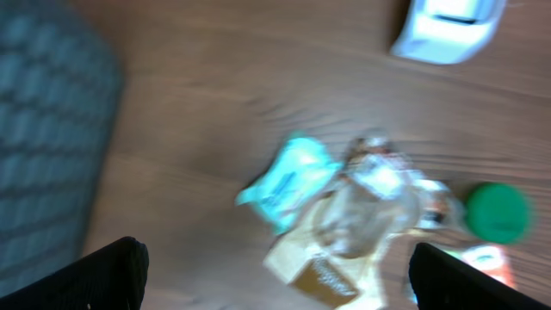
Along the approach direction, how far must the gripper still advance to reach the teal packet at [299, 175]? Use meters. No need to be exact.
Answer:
Approx. 0.24 m
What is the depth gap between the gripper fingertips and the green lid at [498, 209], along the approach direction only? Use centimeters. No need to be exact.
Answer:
Approx. 17 cm
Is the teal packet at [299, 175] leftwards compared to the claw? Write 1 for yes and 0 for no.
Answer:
0
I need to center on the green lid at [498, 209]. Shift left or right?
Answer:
Right
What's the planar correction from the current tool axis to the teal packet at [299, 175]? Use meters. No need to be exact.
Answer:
0.03 m right and 0.11 m down
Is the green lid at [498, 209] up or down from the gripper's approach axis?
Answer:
Down
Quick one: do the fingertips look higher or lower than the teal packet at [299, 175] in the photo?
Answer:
Lower
